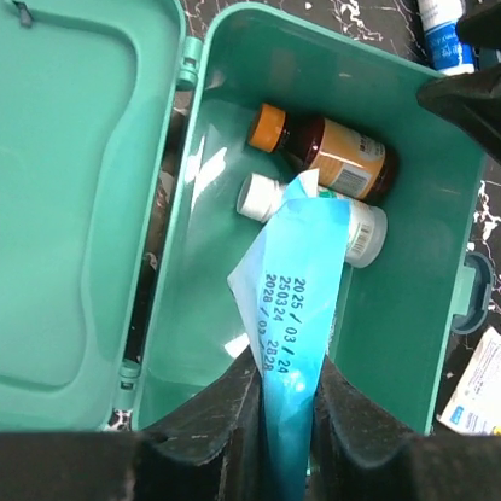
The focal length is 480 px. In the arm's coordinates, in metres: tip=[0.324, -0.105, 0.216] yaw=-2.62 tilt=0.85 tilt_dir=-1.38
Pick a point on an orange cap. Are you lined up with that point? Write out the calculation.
Orange cap: at (267, 128)
Where the gripper would land if lowered straight down: (195, 294)
Gap right in the image ≈ 0.042 m
Gap up in the image ≈ 0.110 m
Image right, in the arm's axes = (cos(yaw), sin(yaw)) = (cos(-2.62), sin(-2.62)) = (-0.867, -0.498)
Image up, in the arm's axes = (-sin(yaw), cos(yaw)) = (0.498, -0.867)
Move = gap right × image right + gap up × image up = 0.042 × (-0.867, -0.498) + 0.110 × (0.498, -0.867) = (0.018, -0.116) m
New position = tip + move = (0.324, -0.105) + (0.018, -0.116) = (0.342, -0.221) m
Length of the move = √(0.018² + (-0.116)²) = 0.117 m
Lined up (within 0.02 m)? 0.117 ≥ 0.02, so no
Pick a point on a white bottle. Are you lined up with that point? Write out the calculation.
White bottle: at (258, 202)
Where the gripper would land if lowered straight down: (195, 294)
Gap right in the image ≈ 0.037 m
Gap up in the image ≈ 0.062 m
Image right, in the arm's axes = (cos(yaw), sin(yaw)) = (cos(-2.62), sin(-2.62)) = (-0.867, -0.498)
Image up, in the arm's axes = (-sin(yaw), cos(yaw)) = (0.498, -0.867)
Move = gap right × image right + gap up × image up = 0.037 × (-0.867, -0.498) + 0.062 × (0.498, -0.867) = (-0.001, -0.072) m
New position = tip + move = (0.324, -0.105) + (-0.001, -0.072) = (0.323, -0.177) m
Length of the move = √((-0.001)² + (-0.072)²) = 0.072 m
Lined up (within 0.02 m)? 0.072 ≥ 0.02, so no
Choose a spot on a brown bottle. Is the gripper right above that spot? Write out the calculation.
Brown bottle: at (357, 165)
Where the gripper would land if lowered straight down: (195, 294)
Gap right in the image ≈ 0.102 m
Gap up in the image ≈ 0.088 m
Image right, in the arm's axes = (cos(yaw), sin(yaw)) = (cos(-2.62), sin(-2.62)) = (-0.867, -0.498)
Image up, in the arm's axes = (-sin(yaw), cos(yaw)) = (0.498, -0.867)
Move = gap right × image right + gap up × image up = 0.102 × (-0.867, -0.498) + 0.088 × (0.498, -0.867) = (-0.045, -0.127) m
New position = tip + move = (0.324, -0.105) + (-0.045, -0.127) = (0.279, -0.232) m
Length of the move = √((-0.045)² + (-0.127)²) = 0.135 m
Lined up (within 0.02 m)? 0.135 ≥ 0.02, so no
